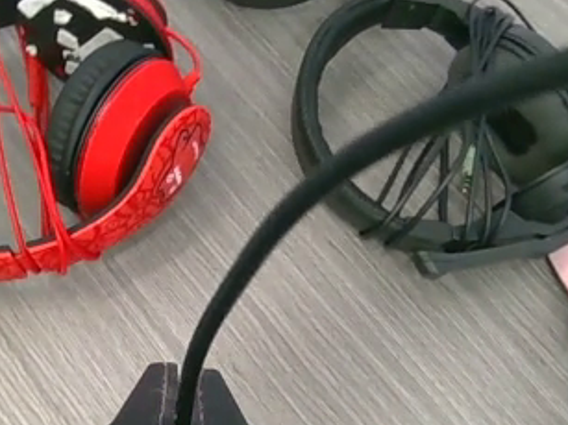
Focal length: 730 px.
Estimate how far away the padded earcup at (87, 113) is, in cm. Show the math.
Actual span ≈ 7.3 cm
Opposite edges: (53, 178), (126, 41)
Span in the image = √((126 − 53)² + (178 − 41)²) = 155 px
Distance = focal length × actual span / span in the image = 730 × 7.3 / 155 = 34.4 cm
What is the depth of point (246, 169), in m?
0.419
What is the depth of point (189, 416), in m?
0.112
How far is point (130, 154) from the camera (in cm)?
33.5
